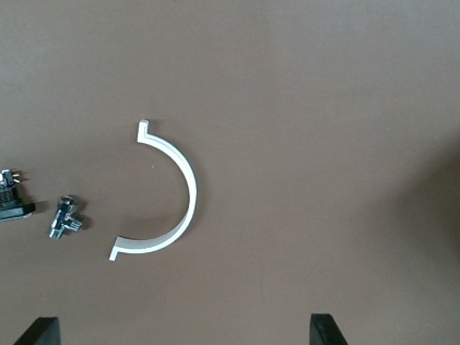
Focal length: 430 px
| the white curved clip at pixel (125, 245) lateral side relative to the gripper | left |
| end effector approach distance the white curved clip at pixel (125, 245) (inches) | 15.9 |
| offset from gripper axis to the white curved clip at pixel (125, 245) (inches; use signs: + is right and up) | (-4.4, -3.2) |
